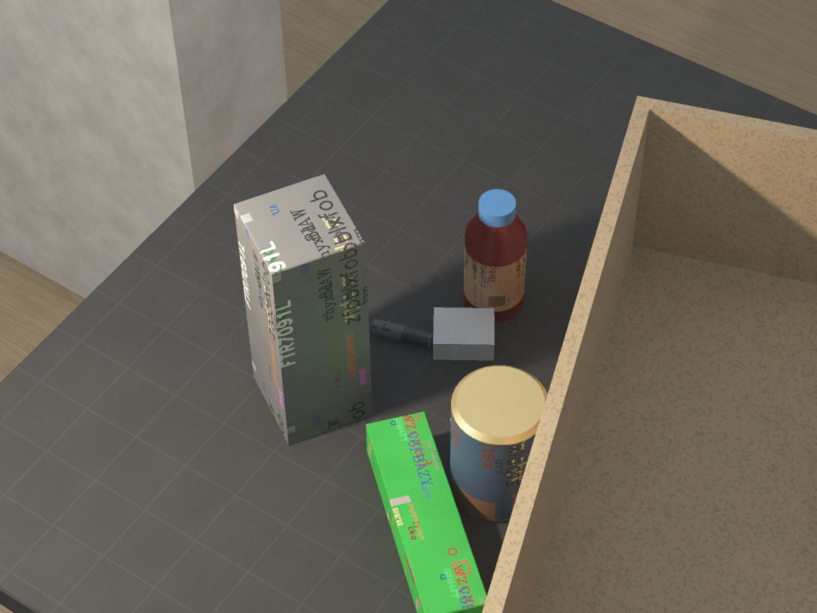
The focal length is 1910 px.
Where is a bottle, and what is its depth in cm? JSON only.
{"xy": [495, 256], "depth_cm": 155.1}
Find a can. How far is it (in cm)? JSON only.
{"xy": [493, 438], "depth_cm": 140.6}
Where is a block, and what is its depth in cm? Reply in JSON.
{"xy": [463, 334], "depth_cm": 158.1}
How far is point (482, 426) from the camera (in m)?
1.412
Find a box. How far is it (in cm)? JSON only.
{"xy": [306, 306], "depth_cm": 141.8}
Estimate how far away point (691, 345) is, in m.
1.595
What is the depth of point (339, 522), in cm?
149.0
